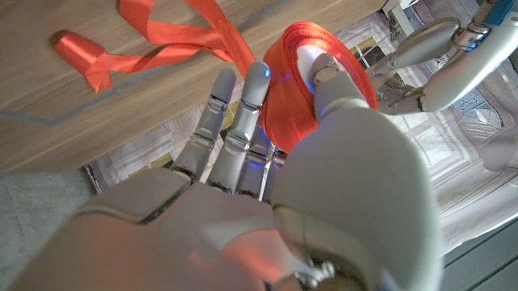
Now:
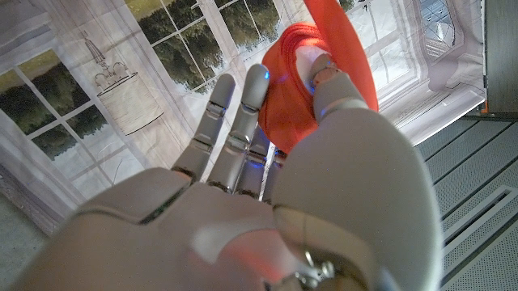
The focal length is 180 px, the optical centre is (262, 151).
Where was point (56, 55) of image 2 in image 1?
[170, 155]
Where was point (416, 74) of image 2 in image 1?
[463, 156]
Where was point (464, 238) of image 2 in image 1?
out of view
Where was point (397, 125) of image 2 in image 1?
[453, 208]
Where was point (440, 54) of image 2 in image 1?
[488, 136]
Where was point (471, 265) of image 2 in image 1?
out of view
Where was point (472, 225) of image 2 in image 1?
out of view
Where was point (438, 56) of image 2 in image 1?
[486, 137]
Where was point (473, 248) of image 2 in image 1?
out of view
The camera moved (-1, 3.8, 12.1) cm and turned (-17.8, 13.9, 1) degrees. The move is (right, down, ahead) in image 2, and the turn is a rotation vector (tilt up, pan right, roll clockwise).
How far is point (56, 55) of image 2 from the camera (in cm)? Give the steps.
Same point in image 1: (170, 155)
Lens distortion: small, but non-square pixels can throw off triangulation
Estimated depth ≈ 41.8 cm
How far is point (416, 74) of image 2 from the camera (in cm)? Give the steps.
Same point in image 1: (463, 156)
Lens distortion: small, but non-square pixels can throw off triangulation
Estimated depth ≈ 64.9 cm
